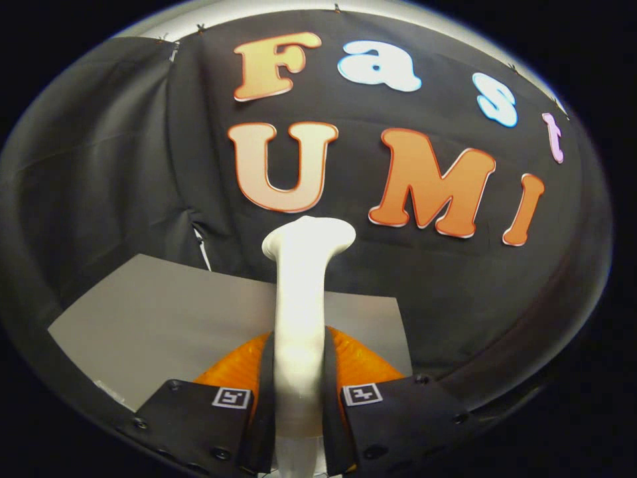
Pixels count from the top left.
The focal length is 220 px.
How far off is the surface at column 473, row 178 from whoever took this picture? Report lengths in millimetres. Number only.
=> 510
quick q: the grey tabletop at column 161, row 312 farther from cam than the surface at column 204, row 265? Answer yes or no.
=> No
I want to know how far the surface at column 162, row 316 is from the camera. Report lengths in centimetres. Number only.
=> 25
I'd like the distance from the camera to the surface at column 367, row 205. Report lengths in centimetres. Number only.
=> 67
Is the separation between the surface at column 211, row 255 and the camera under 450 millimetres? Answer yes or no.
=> No
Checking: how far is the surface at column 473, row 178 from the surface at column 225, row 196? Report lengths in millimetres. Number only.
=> 899
